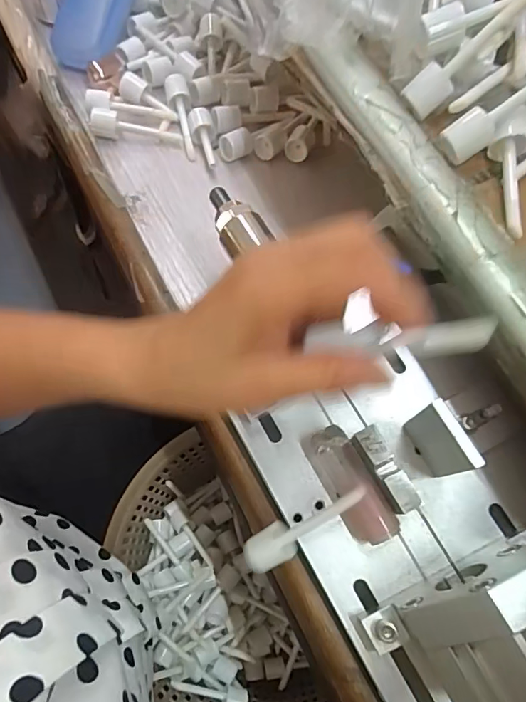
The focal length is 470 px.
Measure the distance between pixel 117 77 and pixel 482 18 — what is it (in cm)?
29.4

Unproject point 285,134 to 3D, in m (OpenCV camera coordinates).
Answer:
(0.016, -0.177, 0.421)

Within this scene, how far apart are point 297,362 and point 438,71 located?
0.20 m

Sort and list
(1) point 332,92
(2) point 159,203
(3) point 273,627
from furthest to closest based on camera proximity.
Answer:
(3) point 273,627, (2) point 159,203, (1) point 332,92

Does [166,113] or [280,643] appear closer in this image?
[166,113]

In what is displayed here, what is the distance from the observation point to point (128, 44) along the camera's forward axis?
451 mm

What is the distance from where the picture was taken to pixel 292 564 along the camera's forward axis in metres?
0.28

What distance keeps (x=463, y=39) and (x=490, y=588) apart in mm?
286

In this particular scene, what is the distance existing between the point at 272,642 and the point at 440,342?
16.84 inches

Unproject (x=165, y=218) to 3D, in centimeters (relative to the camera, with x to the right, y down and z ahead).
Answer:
(-8.2, -10.6, 40.0)

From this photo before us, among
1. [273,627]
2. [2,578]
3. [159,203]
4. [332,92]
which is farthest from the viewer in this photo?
[273,627]

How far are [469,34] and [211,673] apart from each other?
0.55 m

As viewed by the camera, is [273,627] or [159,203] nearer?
[159,203]

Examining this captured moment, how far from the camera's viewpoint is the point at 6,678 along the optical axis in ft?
0.49

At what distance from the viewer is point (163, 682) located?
415 mm

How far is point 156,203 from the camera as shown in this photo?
0.40 meters

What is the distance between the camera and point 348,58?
0.995 feet

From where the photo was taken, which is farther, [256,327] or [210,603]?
[210,603]

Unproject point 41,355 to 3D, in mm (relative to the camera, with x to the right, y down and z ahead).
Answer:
(-108, 4, 224)

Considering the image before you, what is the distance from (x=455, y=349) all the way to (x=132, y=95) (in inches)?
14.57

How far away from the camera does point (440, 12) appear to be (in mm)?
284

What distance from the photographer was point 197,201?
40.9cm

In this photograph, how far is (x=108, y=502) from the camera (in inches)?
17.96
